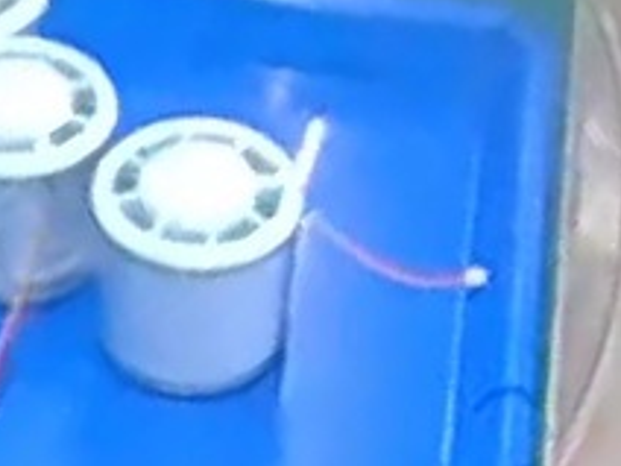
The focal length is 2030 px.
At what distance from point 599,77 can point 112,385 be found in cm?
26.6

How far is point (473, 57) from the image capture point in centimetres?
67.1

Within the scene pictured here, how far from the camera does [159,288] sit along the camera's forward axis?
586 millimetres

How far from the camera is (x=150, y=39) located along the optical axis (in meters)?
0.739

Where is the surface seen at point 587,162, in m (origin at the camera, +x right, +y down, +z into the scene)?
(0.109, -0.028, 0.800)

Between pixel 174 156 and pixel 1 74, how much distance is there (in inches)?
2.33

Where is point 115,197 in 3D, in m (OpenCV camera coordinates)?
(-0.053, -0.010, 0.557)

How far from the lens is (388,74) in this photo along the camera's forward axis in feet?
2.280

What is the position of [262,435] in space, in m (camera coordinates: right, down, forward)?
(-0.014, 0.058, 0.593)

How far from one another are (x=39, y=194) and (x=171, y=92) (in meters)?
0.174

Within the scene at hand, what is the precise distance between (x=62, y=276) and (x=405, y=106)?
0.531 ft

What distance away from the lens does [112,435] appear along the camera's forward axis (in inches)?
23.16

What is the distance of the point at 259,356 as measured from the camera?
0.587 m

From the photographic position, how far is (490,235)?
0.625 m

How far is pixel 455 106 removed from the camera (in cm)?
68.1

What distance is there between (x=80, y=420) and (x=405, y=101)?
17.7 centimetres

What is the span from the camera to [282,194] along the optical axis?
1.829 ft
